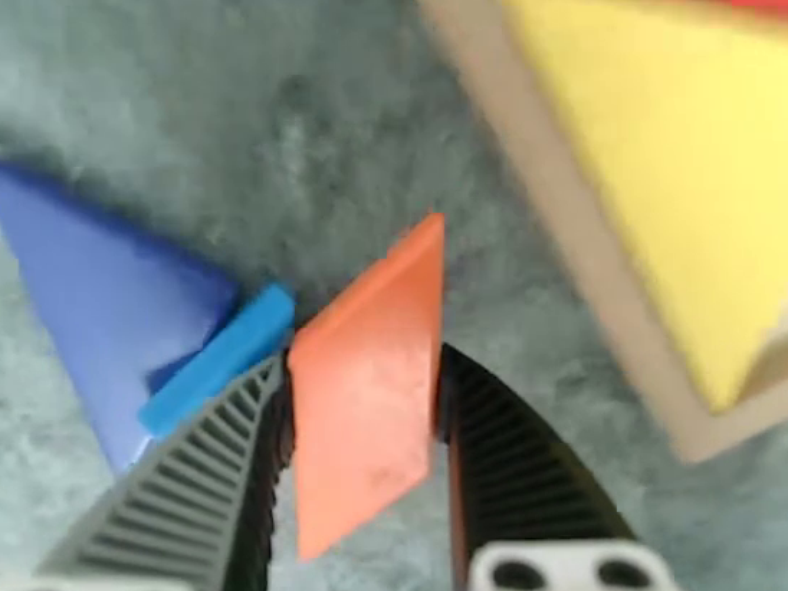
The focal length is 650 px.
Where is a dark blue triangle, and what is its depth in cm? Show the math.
Location: (92, 275)
Edges: (39, 318), (185, 247)
Apparent size = √((185 - 39)² + (318 - 247)²) = 162 px
Actual size ≈ 2.9 cm
Distance = focal length · actual size / apparent size = 650 · 2.9 / 162 = 11.6 cm
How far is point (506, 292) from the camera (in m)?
0.13
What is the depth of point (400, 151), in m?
0.12
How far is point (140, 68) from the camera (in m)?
0.11
